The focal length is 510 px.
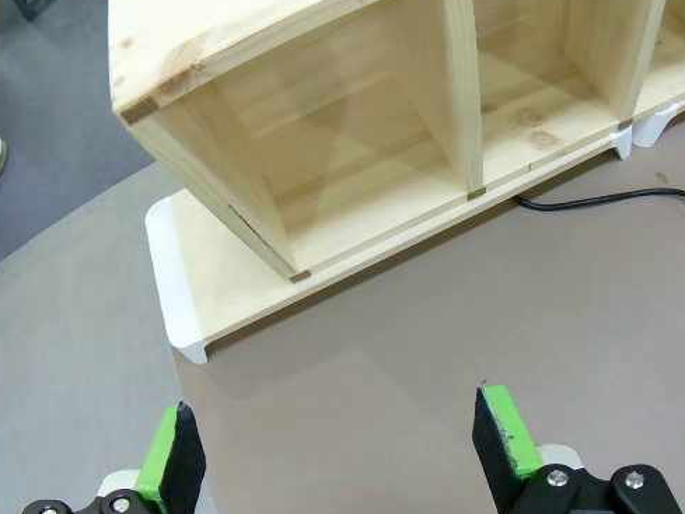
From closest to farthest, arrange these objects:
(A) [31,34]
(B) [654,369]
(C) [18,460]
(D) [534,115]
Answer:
(B) [654,369] < (D) [534,115] < (C) [18,460] < (A) [31,34]

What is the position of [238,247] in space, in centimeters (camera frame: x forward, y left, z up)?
(54.1, 11.2, 1.1)

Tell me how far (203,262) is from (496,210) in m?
0.325

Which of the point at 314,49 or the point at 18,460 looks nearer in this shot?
the point at 314,49

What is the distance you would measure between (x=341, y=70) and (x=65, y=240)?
127.9cm

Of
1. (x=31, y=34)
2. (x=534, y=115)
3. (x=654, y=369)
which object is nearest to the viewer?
(x=654, y=369)

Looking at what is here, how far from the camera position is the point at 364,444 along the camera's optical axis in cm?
47.8

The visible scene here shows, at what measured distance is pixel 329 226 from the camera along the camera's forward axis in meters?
0.503

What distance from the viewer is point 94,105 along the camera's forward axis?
6.079 ft

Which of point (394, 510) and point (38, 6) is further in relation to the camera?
point (38, 6)

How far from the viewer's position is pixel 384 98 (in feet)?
1.797

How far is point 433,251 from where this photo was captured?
21.06 inches

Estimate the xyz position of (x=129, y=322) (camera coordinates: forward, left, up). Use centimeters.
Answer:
(126.0, 56.5, -17.3)

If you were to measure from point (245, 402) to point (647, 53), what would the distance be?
532 millimetres

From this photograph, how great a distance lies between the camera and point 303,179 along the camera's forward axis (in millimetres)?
532

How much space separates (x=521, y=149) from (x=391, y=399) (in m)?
0.282

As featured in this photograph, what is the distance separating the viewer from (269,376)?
1.744ft

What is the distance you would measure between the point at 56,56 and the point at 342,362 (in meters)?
2.431

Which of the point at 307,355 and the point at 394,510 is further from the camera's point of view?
the point at 307,355

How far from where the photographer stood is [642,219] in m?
0.484

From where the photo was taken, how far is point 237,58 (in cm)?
25.7

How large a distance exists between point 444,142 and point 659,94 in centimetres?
25.5

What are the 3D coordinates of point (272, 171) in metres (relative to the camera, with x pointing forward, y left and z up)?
(0.544, 0.077, 0.093)
